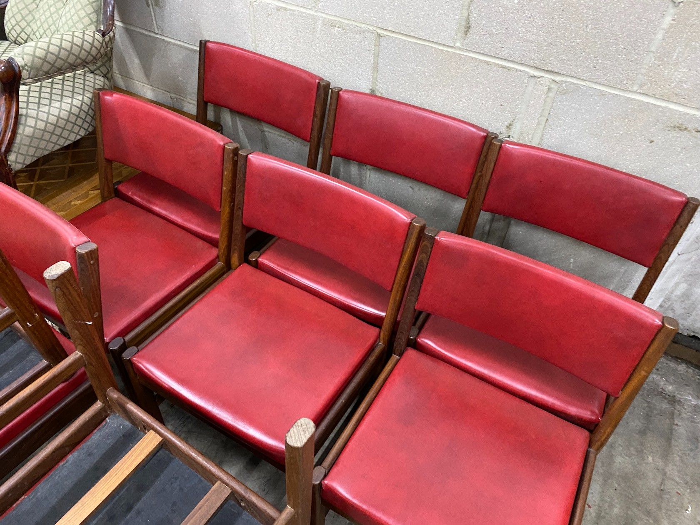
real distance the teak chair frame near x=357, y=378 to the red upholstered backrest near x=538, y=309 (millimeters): 381
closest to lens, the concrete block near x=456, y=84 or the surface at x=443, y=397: surface at x=443, y=397
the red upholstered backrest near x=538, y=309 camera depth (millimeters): 1027
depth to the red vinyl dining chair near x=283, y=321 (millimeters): 1233
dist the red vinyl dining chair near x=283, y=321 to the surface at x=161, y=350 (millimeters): 249
